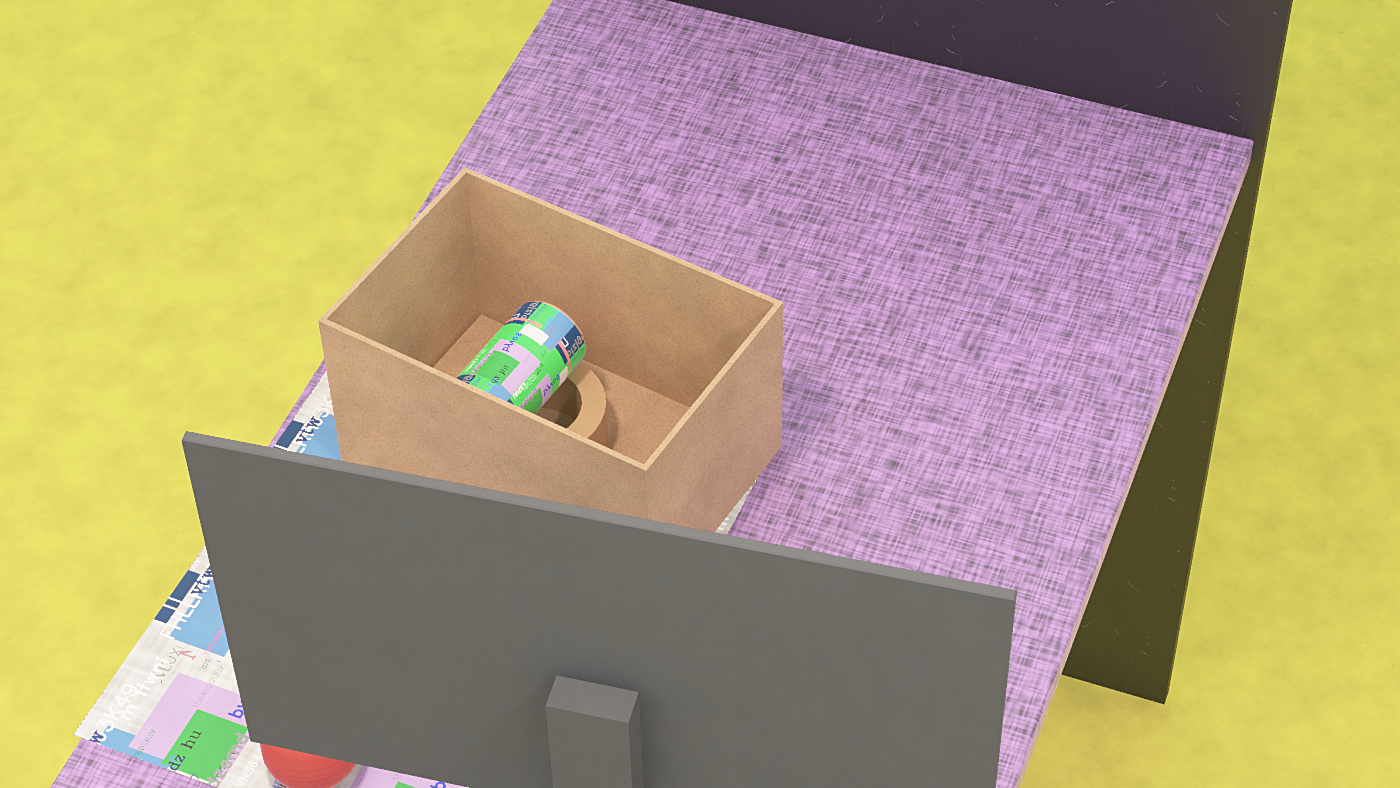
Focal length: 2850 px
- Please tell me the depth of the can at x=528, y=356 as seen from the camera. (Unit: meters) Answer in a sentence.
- The camera is 2.25 m from the can at x=528, y=356.
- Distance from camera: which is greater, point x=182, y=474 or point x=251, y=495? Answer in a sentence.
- It's point x=182, y=474.
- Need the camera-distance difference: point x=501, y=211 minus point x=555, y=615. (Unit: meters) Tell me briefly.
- 0.53 m behind.
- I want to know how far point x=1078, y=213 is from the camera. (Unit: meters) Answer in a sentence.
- I'd say 2.51 m.
